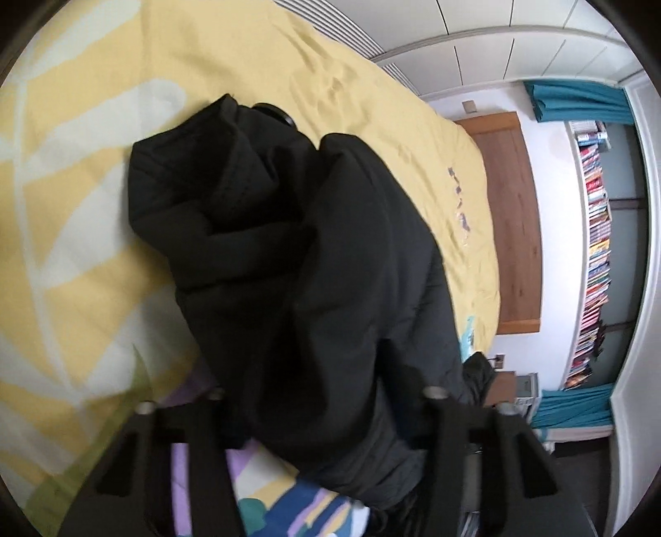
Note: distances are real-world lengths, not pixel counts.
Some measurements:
What's the spatial distance between the spot at pixel (429,165) and the spot at pixel (375,94)? around 20.5 cm
Is distance camera to the spot at pixel (237,198) smaller than 6.9 cm? no
What depth does the camera see the spot at pixel (429,165) at? around 41.2 cm
Would you say the spot at pixel (375,94) or the spot at pixel (236,376) is farther from the camera? the spot at pixel (375,94)
Need depth of the spot at pixel (455,277) from the camera. around 46.8 cm
